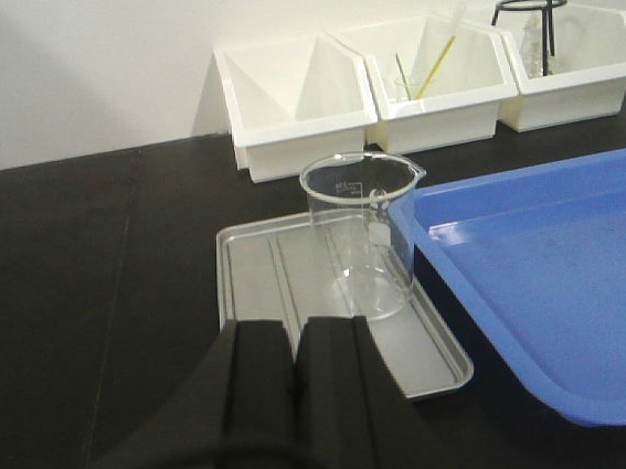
Query: How far does pixel 410,49 lie from the point of view of this shot?
Result: ~769 mm.
Query: How far does pixel 283,104 lie from the point of view of this shot?
Result: ~764 mm.
Query: How far does pixel 299,355 lie from the point of view of this shot?
Result: ~105 mm.
Query: How far does pixel 609,118 lie from the point of view of this shot?
Result: ~652 mm.
Query: How far does pixel 155,224 lie from the point of view of this shot?
Result: ~542 mm.
Query: How far does pixel 477,406 lie from the point of view of this shot?
Result: ~305 mm.
Query: From this vantage point, how far off is pixel 151,425?
Result: ~79 mm.
